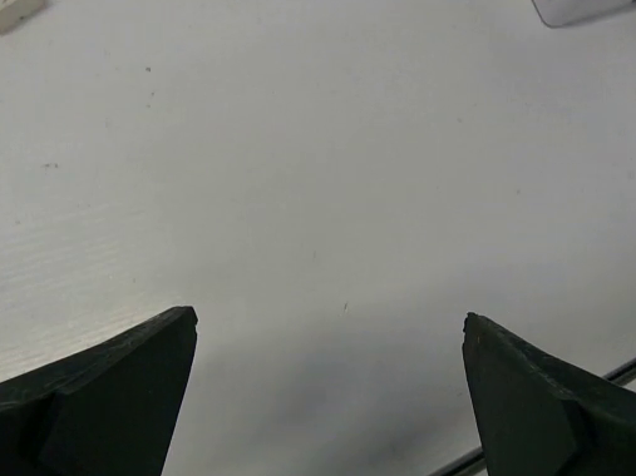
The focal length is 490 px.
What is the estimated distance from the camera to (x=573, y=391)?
3.19 inches

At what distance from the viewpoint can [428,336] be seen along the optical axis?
292 mm

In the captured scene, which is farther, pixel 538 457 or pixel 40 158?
pixel 40 158

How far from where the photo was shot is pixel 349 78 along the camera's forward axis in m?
0.320

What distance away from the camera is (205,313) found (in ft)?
0.878

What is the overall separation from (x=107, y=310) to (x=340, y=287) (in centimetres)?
12.6

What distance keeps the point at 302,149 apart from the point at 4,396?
238mm

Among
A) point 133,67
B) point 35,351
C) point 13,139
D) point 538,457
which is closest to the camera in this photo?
point 538,457

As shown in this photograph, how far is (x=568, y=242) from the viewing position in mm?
329

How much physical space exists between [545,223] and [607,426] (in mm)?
291

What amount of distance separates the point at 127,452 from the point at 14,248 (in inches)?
7.54

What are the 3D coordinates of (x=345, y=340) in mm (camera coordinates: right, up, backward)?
(16, -59, -280)

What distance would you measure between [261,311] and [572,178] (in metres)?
0.237

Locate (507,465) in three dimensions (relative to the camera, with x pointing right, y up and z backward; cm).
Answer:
(4.1, -5.0, -10.2)

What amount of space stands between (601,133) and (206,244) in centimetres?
29.5

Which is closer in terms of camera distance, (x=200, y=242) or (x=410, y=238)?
(x=200, y=242)

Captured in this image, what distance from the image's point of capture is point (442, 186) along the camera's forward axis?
0.317 meters

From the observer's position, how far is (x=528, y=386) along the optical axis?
9.0cm

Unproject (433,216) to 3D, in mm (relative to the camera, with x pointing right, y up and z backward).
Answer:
(73, 14, -311)

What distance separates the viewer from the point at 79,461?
0.287 ft

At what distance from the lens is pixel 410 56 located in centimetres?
33.4

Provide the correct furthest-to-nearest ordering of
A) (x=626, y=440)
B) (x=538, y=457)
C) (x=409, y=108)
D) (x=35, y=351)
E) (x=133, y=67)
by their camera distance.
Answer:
(x=409, y=108), (x=133, y=67), (x=35, y=351), (x=538, y=457), (x=626, y=440)

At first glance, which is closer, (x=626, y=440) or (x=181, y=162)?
(x=626, y=440)
